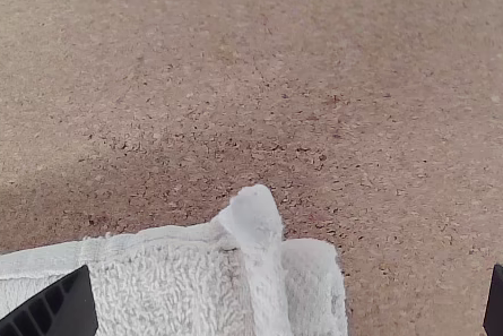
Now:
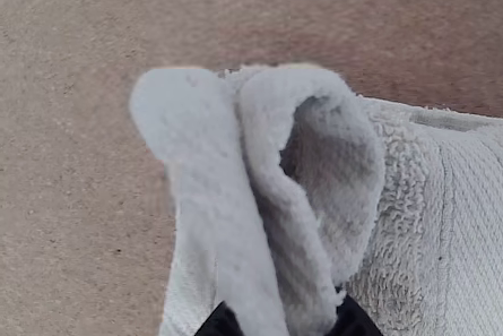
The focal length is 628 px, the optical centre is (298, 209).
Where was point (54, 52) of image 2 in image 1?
out of view
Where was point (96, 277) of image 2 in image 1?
out of view
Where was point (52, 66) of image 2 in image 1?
out of view
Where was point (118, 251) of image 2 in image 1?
out of view
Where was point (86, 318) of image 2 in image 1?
out of view
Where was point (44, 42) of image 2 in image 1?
out of view
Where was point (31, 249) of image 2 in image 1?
out of view
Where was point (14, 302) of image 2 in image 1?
out of view
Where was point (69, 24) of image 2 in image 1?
out of view
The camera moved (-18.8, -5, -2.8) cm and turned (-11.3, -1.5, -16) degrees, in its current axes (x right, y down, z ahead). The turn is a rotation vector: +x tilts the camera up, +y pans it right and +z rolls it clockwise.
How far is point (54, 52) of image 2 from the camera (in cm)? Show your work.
Match in image 1: out of view, so can't triangulate
Depth by eye ≈ 21.6 cm
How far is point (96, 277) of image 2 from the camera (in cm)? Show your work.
Match in image 1: out of view, so can't triangulate
Depth by eye ≈ 21.6 cm
